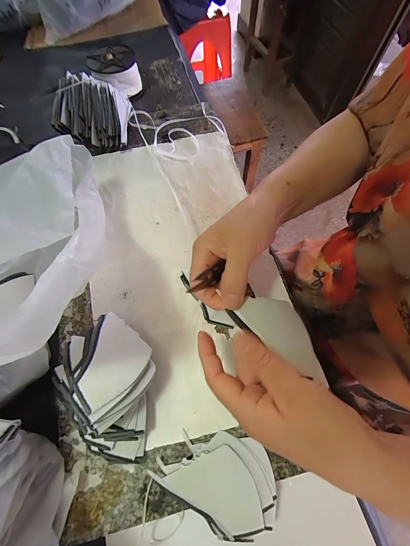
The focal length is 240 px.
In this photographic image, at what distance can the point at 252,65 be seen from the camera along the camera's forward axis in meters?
1.754

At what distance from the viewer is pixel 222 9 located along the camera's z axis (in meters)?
1.160

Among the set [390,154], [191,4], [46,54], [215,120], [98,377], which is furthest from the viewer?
[191,4]

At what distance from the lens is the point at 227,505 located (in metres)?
0.224

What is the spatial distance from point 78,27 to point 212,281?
33.12 inches

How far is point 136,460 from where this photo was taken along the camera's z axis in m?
0.241

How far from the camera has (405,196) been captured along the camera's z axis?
0.229 meters

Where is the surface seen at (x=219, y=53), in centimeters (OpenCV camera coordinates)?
(8.3, -127.5, 136.5)

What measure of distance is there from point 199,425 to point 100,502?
4.53 inches

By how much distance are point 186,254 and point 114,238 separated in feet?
0.360

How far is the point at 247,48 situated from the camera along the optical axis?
1.697 meters

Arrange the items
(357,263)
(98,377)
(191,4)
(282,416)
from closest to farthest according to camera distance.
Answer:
(282,416) < (98,377) < (357,263) < (191,4)

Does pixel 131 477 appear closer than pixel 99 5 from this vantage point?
Yes

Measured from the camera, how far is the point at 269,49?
4.852 feet

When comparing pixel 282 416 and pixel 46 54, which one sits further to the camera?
pixel 46 54

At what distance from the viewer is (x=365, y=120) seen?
0.265 m

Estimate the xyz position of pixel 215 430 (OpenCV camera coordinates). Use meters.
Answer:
(0.011, 0.167, 0.250)

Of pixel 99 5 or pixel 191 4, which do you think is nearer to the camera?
pixel 99 5

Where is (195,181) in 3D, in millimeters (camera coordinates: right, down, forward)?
(-16, -150, 386)

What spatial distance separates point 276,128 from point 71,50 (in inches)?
50.06

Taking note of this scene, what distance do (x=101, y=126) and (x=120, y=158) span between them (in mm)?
53

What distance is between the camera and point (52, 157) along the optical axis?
0.262 meters

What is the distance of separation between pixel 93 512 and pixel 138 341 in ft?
0.534
